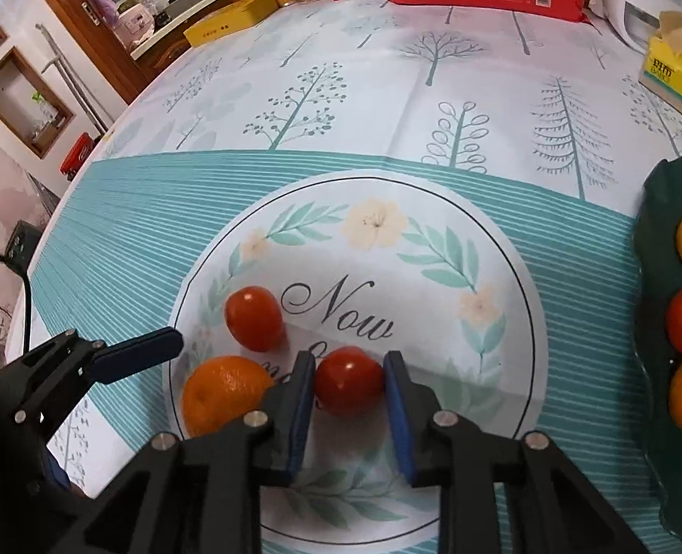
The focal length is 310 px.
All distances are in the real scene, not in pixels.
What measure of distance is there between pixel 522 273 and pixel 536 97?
154 millimetres

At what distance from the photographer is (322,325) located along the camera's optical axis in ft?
0.474

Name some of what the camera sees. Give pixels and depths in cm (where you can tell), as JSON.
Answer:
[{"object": "mandarin", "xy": [224, 396], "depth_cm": 10.5}, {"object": "dark green dish", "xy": [651, 255]}]

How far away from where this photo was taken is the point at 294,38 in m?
0.311

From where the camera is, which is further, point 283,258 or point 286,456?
point 283,258

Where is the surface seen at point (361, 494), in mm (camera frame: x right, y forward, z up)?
(8, 108, -92)

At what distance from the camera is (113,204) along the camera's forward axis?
0.263 meters

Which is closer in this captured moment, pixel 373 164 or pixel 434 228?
pixel 434 228

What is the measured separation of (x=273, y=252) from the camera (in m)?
0.170

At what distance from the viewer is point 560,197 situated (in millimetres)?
135

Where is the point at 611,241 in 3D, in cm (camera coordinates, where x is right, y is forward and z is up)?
(14.4, 11.7, 2.0)

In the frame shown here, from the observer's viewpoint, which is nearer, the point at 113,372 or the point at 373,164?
the point at 113,372

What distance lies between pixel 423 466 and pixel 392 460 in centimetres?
5.5

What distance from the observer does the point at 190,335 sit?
163mm

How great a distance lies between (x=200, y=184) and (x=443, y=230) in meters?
0.183

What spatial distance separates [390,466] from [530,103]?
243mm

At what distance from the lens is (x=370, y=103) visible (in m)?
0.204

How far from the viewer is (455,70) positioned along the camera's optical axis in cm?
20.1
